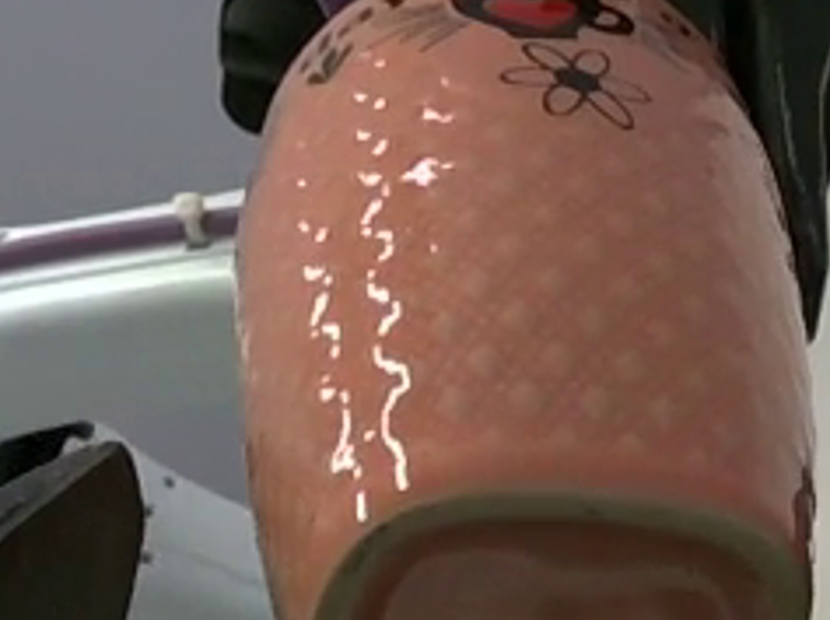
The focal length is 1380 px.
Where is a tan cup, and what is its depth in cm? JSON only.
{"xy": [530, 397], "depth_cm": 11.3}
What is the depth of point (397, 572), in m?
0.111
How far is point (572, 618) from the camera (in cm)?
11.5
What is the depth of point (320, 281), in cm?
13.2
